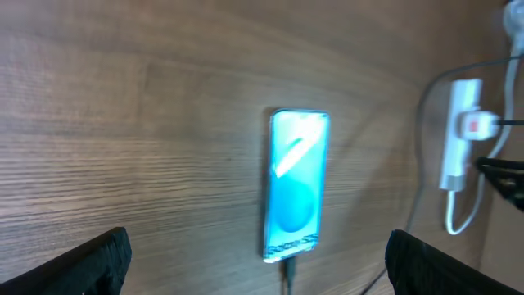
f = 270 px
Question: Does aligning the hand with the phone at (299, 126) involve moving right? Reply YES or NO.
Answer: YES.

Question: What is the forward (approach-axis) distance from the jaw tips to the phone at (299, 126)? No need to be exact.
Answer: About 16 centimeters.

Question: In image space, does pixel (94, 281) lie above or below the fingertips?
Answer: Below.

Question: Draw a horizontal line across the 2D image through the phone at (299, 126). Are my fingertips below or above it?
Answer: Below.

